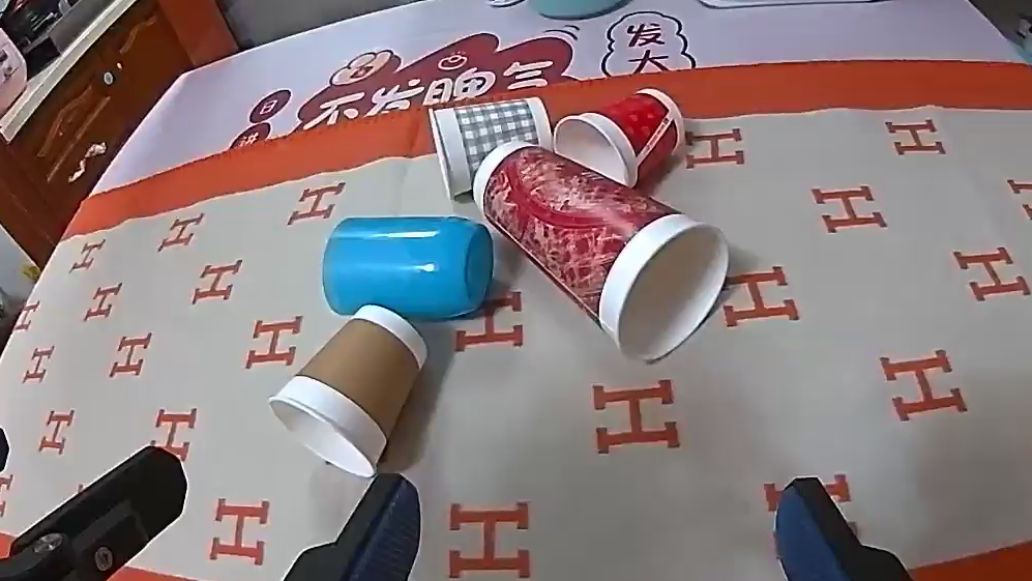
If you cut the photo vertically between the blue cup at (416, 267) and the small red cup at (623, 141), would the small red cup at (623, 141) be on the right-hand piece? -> yes
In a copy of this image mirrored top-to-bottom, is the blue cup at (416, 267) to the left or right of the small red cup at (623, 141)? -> left
